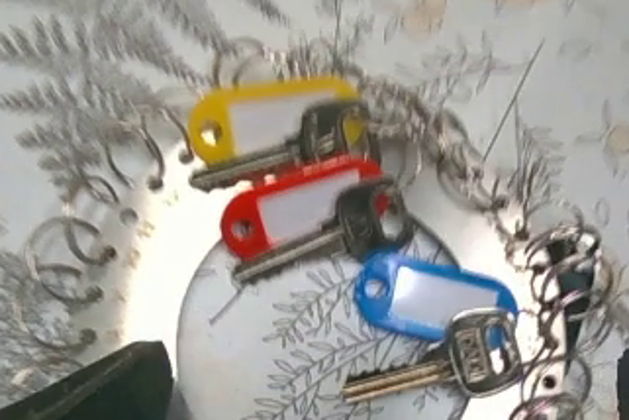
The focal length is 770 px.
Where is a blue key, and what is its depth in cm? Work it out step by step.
Location: (406, 295)
Edges: (427, 337), (443, 265)
Span in the image = sqrt((443 - 427)^2 + (337 - 265)^2) = 74 px
Actual span: about 2.2 cm
Depth = focal length * actual span / span in the image = 770 * 2.2 / 74 = 22.9 cm
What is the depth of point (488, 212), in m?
0.238
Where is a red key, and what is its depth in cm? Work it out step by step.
Location: (285, 207)
Edges: (222, 235), (377, 164)
Span in the image = sqrt((377 - 222)^2 + (235 - 164)^2) = 170 px
Actual span: about 4.8 cm
Depth = focal length * actual span / span in the image = 770 * 4.8 / 170 = 21.7 cm
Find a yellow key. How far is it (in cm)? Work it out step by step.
Location: (245, 118)
Edges: (188, 136), (351, 84)
Span in the image = sqrt((351 - 188)^2 + (136 - 84)^2) = 171 px
Actual span: about 4.7 cm
Depth = focal length * actual span / span in the image = 770 * 4.7 / 171 = 21.2 cm
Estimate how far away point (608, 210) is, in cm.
24.8
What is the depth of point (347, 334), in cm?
22.3
